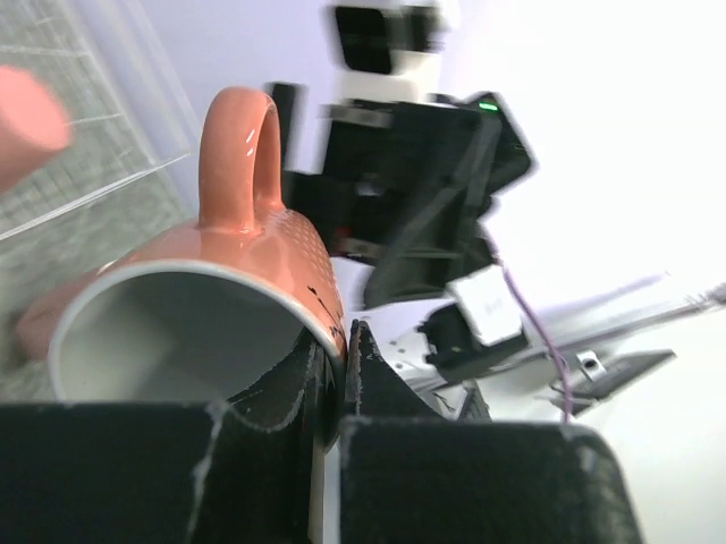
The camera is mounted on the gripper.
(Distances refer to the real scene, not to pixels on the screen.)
The point at column 337, row 228 and the point at column 344, row 125 sit about 66 millimetres from each other.
The z-distance from the camera to the point at column 388, row 210 is 278 millimetres.
Along the camera's viewing axis, the point at column 507, row 163 is 316 millimetres out.
The point at column 234, row 155 sits 111 millimetres from the camera.
The point at column 507, row 163 lies at a distance from the point at column 388, row 210 of about 103 millimetres.
The distance between the lens and the point at column 370, row 257 is 281 millimetres.
Along the camera's viewing axis, the point at column 337, row 228 is 277 millimetres out.
In camera coordinates, the point at column 481, row 485 has a depth of 30 millimetres.
